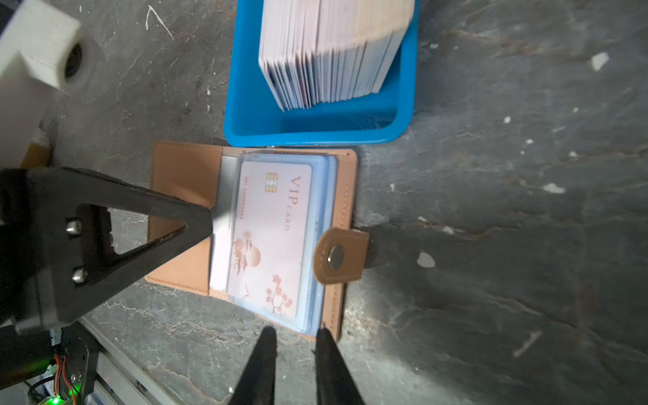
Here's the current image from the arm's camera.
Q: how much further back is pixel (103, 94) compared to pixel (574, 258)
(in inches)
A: 6.8 in
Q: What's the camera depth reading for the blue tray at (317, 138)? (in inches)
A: 4.5 in
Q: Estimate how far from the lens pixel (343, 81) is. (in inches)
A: 4.9 in
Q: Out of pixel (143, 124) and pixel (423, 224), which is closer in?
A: Pixel (423, 224)
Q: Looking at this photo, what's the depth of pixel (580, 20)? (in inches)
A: 4.4 in
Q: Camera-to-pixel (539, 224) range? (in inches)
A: 4.5 in
